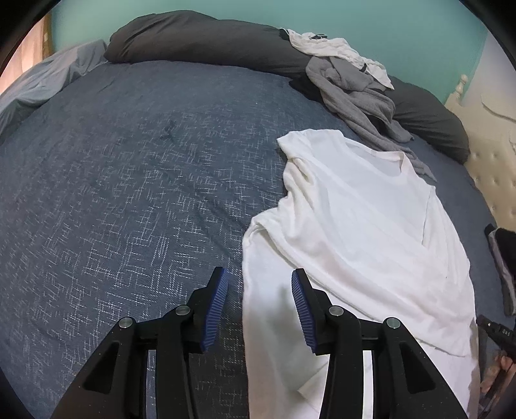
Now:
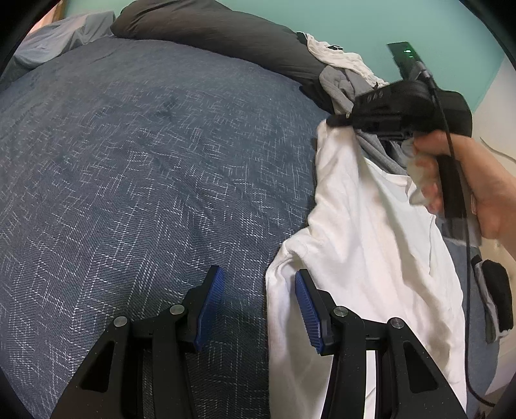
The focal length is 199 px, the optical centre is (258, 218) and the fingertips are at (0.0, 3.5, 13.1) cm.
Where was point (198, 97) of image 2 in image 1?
[192, 116]
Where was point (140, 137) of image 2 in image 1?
[151, 159]
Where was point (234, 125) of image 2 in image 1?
[223, 135]
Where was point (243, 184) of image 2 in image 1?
[228, 182]
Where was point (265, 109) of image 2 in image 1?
[250, 114]
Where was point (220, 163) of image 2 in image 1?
[211, 168]
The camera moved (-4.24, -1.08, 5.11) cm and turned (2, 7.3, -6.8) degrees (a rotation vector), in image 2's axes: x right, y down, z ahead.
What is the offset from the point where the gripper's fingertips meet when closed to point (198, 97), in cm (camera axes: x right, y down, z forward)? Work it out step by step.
Match in image 1: (192, 116)
Lens distortion: large, but it has little effect on this depth
With the camera's turn undone = (192, 116) rotated by (-2, -7.3, 6.8) degrees = (177, 111)
Parallax in x = 177 − 198 = -21 px
Pixels from centre = 177 − 258 = -81 px
Depth = (focal length × move right − pixels from centre × move ahead) ÷ parallax = (199 × (-4.24) − (-81) × 5.11) ÷ (-21) = (-843.76 − (-413.91)) ÷ (-21) = -429.85 ÷ (-21) = 20.5 cm
Right of the camera ≈ -7.5 cm
Down from the camera ≈ -14.9 cm
From the fingertips = (right, down, depth) − fingertips = (-7.5, -14.9, 20.5) − (0.0, 3.5, 13.1) = (-7.5, -18.4, 7.4) cm
Would the fingertips close on that exact spot? no
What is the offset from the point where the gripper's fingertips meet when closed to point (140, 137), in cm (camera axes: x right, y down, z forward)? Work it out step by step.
Match in image 1: (151, 159)
Lens distortion: too large to triangulate
Depth by eye ≈ 13.6 cm
Right of the camera ≈ -10.0 cm
Down from the camera ≈ -6.9 cm
From the fingertips = (right, down, depth) − fingertips = (-10.0, -6.9, 13.6) − (0.0, 3.5, 13.1) = (-10.0, -10.4, 0.5) cm
Would the fingertips close on that exact spot? no
